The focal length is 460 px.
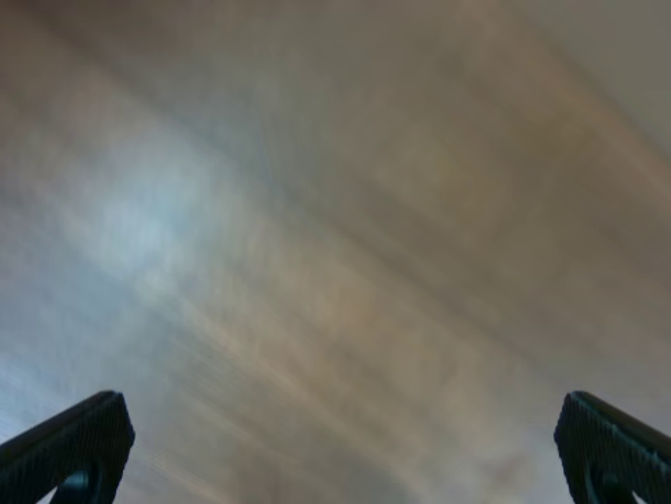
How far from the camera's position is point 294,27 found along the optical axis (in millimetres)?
368

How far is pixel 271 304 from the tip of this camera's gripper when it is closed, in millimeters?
249

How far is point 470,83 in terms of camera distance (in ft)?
1.297

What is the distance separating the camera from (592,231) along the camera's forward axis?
404mm

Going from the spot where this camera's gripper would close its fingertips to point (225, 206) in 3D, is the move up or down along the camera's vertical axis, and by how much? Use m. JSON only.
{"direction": "up", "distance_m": 0.068}

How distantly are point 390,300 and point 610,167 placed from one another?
0.251m

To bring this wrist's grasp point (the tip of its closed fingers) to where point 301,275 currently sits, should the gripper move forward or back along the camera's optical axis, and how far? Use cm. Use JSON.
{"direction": "forward", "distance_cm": 25.1}

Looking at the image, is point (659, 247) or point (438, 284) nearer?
point (438, 284)

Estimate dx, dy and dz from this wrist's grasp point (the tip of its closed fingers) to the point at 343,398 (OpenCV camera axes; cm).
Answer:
(0.4, 7.6, 24.7)

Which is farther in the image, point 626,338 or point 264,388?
point 626,338

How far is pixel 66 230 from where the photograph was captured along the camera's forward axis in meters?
0.316

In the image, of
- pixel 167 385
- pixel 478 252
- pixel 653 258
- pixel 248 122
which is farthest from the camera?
pixel 653 258

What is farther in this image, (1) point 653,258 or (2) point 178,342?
(1) point 653,258

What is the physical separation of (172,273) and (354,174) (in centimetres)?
15.7

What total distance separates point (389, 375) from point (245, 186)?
0.182 m

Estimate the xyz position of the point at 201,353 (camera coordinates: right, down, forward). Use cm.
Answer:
(-9.5, 7.2, 32.5)

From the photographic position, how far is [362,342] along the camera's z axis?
350 mm

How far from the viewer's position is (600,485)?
0.081 m

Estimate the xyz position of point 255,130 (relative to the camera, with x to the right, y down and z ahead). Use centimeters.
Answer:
(-6.2, -9.3, 35.1)

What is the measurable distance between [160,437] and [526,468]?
28.6cm

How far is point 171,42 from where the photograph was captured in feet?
1.135

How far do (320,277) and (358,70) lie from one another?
0.174 m

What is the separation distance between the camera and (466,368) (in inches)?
14.34

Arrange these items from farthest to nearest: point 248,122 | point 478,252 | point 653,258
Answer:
1. point 653,258
2. point 478,252
3. point 248,122

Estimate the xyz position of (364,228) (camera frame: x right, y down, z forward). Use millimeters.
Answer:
(23, -18, 360)

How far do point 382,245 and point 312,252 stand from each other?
5.6 centimetres

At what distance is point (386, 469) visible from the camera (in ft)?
1.122
